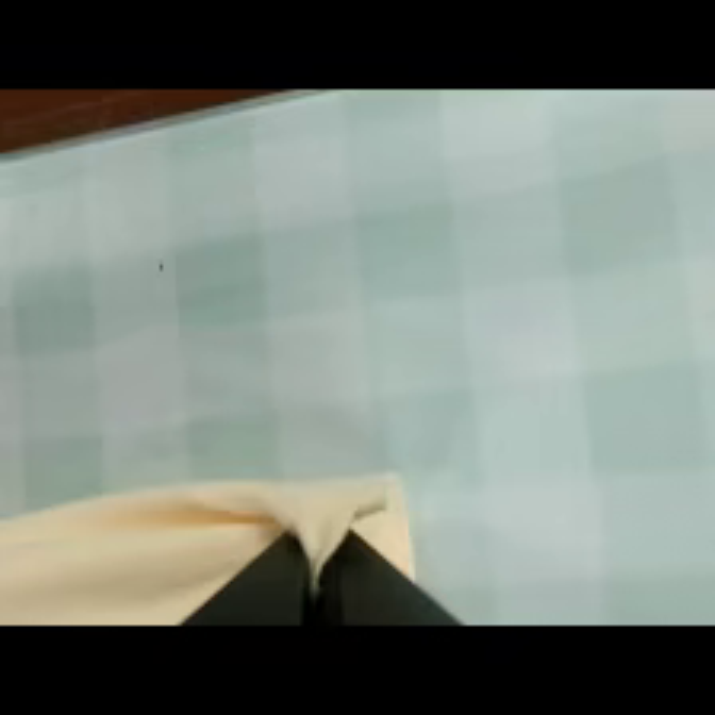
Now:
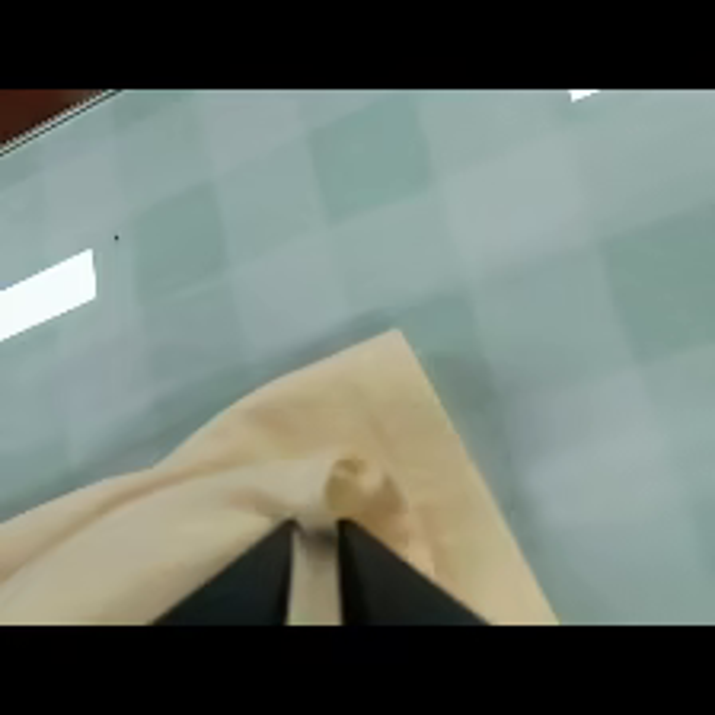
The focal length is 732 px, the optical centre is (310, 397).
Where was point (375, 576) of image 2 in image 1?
on the gripper
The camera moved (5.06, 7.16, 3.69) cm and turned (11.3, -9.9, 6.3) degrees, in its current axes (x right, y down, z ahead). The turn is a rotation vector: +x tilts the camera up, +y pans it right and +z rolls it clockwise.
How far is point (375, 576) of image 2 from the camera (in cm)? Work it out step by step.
Match in image 1: it moves with the camera, so can't triangulate
Depth by eye: about 15.5 cm
